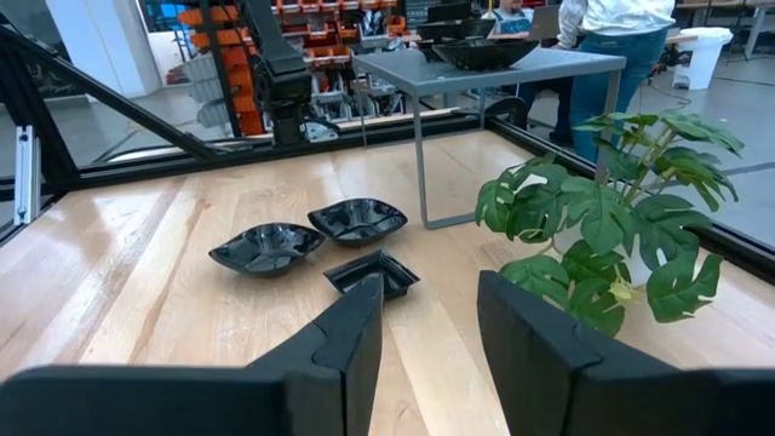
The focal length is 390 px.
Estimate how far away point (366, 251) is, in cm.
39.8
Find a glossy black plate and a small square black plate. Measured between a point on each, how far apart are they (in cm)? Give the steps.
Glossy black plate: pixel (264, 250), depth ≈ 37.9 cm
Small square black plate: pixel (378, 262), depth ≈ 36.0 cm
Difference in the image plane ≈ 11.1 cm
Depth difference = 37.9 - 36.0 = 1.9 cm
Total distance = √(difference in the image plane² + depth difference²) = √(11.1² + 1.9²) = 11.3 cm
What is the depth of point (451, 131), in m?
0.728
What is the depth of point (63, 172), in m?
0.590
